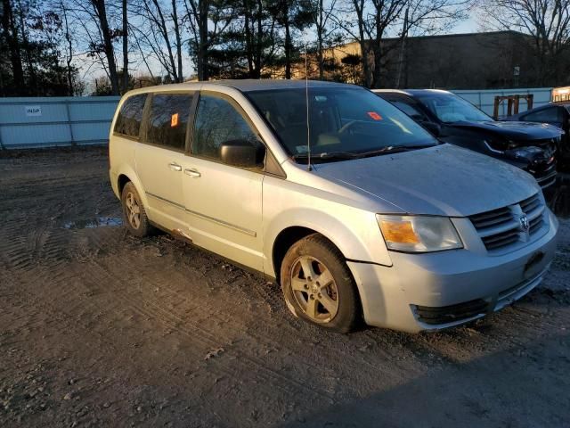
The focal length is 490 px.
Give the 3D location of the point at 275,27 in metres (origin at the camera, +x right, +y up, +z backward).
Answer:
(-0.58, 11.50, -30.02)

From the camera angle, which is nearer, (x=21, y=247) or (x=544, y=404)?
(x=544, y=404)

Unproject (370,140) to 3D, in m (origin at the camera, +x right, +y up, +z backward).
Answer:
(0.71, 0.61, -4.04)

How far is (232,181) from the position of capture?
12.8 ft

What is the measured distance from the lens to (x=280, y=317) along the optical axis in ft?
12.2

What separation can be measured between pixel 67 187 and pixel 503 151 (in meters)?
8.04

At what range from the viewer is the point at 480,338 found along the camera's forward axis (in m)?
3.28

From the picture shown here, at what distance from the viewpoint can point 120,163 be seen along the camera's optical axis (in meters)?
5.82

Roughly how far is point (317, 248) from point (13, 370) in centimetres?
210

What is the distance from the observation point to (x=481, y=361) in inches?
119

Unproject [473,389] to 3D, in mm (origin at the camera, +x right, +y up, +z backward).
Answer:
(1070, -994, -2766)

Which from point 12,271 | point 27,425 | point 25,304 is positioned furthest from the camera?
point 12,271

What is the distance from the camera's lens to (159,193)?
4977 mm

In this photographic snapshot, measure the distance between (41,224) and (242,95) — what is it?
4257 mm

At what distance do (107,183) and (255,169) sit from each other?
7.39 m

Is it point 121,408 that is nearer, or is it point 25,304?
point 121,408

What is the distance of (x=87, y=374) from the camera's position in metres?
3.03

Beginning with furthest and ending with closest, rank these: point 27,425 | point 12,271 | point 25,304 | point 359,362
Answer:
point 12,271 → point 25,304 → point 359,362 → point 27,425

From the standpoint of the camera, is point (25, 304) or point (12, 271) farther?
point (12, 271)

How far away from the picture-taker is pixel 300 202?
3.34 meters

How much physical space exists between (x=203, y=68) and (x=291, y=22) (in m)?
7.65

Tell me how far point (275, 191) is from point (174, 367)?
1375 mm

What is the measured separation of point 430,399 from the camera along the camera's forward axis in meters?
2.70
